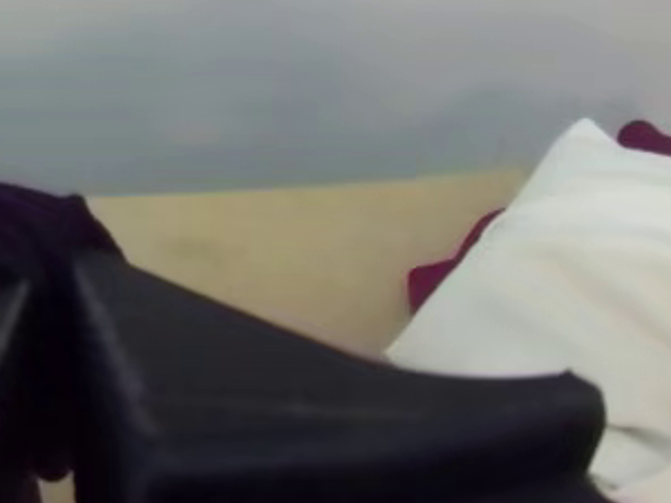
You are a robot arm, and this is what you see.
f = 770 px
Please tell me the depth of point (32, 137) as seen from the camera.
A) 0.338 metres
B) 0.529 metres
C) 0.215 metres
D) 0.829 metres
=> B
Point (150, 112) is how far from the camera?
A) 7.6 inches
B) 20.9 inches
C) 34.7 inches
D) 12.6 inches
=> B
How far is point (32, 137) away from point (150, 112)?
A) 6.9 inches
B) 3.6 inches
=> B
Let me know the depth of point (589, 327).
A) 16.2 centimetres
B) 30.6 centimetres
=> B
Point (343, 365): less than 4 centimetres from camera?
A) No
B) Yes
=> A
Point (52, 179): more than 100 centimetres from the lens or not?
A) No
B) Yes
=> A
